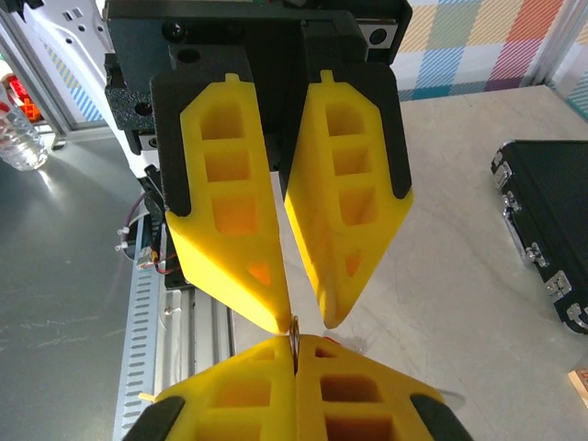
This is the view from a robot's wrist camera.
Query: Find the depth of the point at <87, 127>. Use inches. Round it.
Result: 28 inches.
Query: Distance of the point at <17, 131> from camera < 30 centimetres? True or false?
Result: False.
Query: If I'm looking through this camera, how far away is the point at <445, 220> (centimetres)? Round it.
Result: 56 centimetres.
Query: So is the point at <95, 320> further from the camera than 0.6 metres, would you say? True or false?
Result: False.
